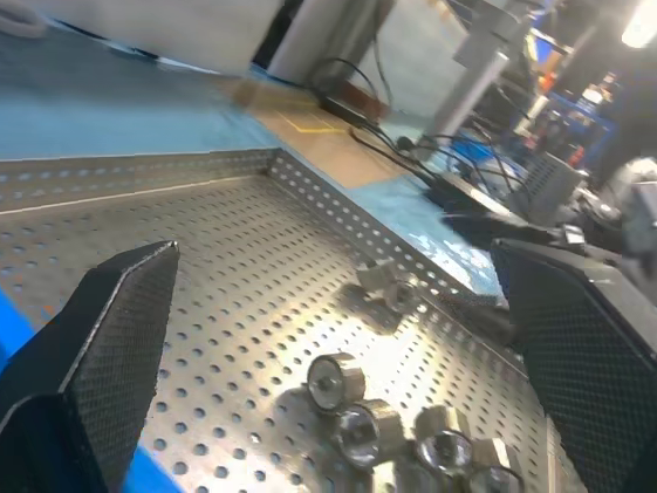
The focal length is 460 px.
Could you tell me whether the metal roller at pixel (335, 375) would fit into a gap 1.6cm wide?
no
